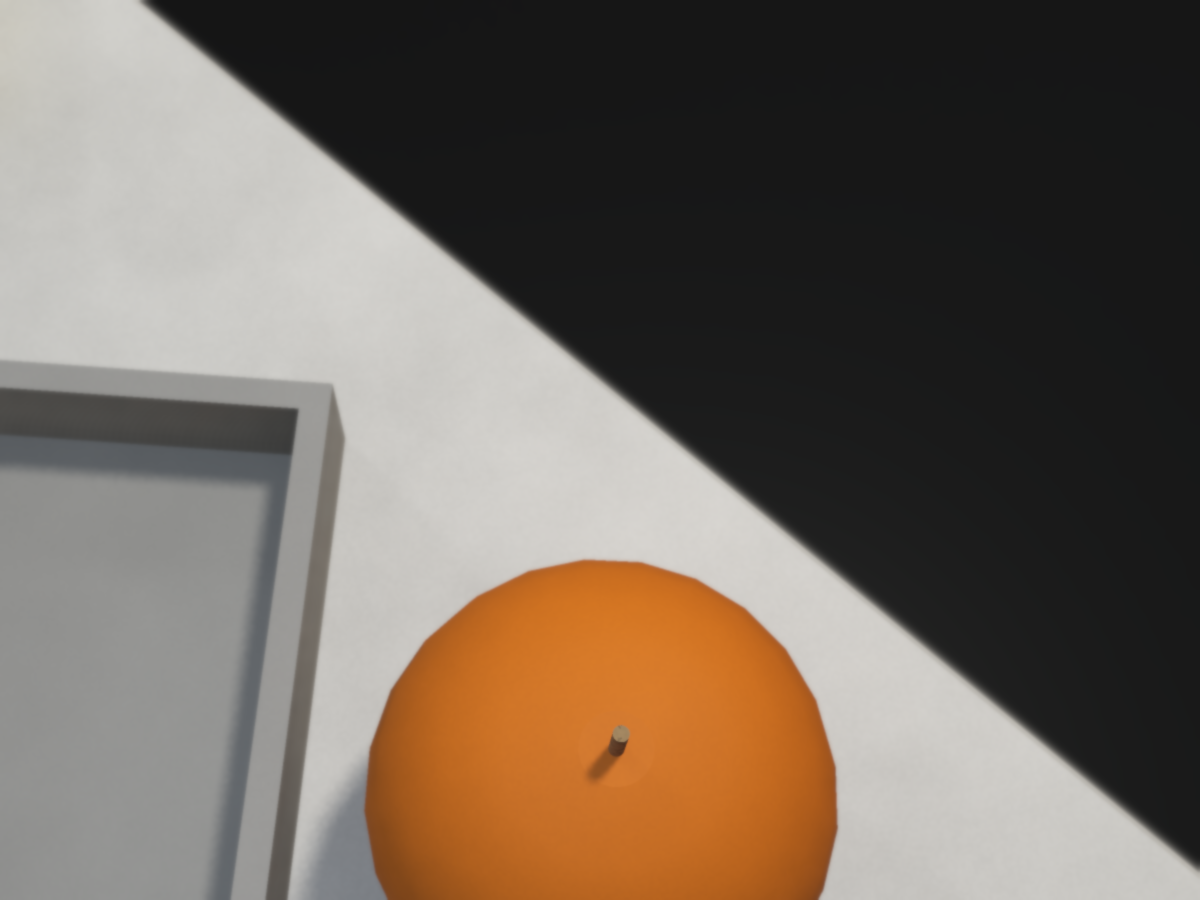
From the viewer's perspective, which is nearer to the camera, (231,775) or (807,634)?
(231,775)

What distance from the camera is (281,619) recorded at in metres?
0.29

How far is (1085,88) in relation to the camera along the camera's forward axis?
1443 millimetres

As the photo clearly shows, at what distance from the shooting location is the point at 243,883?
0.27 m

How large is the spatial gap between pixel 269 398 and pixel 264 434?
15 millimetres

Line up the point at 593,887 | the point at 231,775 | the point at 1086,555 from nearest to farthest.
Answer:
1. the point at 593,887
2. the point at 231,775
3. the point at 1086,555

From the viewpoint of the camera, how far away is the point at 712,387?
4.273 feet

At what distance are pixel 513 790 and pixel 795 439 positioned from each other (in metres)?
1.07

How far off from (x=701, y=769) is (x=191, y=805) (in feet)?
0.37

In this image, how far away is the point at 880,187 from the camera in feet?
4.55

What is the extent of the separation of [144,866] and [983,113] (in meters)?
1.27

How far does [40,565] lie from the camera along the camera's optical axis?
1.039 feet

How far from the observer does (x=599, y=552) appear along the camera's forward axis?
328mm

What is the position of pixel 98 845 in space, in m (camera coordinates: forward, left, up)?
(0.296, 0.095, -0.075)

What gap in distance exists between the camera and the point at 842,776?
31.3cm

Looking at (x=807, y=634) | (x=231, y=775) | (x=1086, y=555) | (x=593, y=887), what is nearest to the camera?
(x=593, y=887)

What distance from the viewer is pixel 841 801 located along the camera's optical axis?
0.31 m

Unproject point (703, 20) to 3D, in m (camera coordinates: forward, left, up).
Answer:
(1.447, -0.096, 0.397)

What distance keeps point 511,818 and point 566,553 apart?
0.323 feet

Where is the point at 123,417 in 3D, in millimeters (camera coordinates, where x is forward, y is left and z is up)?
(315, 96, 7)

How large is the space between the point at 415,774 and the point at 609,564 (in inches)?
1.94

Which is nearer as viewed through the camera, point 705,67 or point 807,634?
point 807,634

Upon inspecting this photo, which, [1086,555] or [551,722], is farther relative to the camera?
[1086,555]
